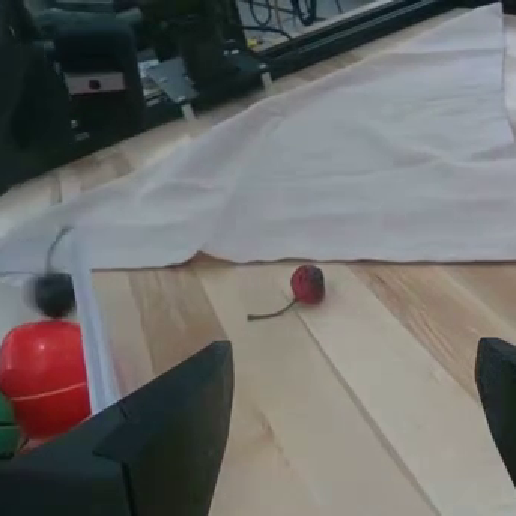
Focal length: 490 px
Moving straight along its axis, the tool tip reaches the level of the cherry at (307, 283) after 175 millimeters.
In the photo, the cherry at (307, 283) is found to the left of the gripper.
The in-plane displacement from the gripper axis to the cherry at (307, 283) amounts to 13 millimeters left and 52 millimeters down.
